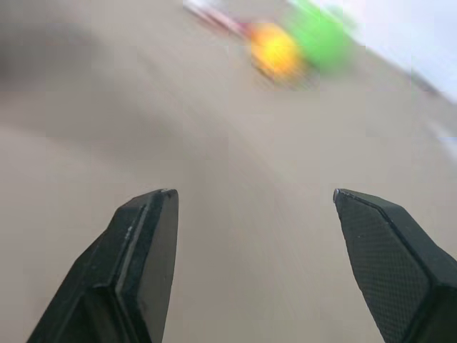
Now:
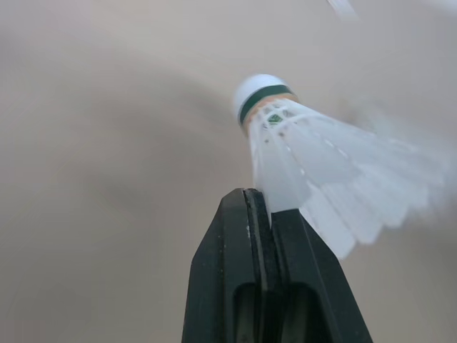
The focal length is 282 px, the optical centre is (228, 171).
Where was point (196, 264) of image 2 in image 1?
on the gripper
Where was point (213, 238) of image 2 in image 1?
on the gripper
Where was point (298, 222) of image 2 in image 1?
on the gripper
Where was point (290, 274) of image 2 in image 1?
on the gripper
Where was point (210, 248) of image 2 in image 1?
on the gripper
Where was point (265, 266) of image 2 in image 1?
moved
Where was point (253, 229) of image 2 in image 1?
moved
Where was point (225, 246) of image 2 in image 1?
on the gripper
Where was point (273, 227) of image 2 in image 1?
on the gripper
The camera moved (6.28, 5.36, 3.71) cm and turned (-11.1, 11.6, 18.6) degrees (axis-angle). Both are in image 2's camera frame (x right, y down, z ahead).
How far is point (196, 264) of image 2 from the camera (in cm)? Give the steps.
In image 1: it moves with the camera, so can't triangulate
Depth ≈ 6.3 cm
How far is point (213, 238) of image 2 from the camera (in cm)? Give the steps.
In image 1: it moves with the camera, so can't triangulate
Depth ≈ 6.8 cm
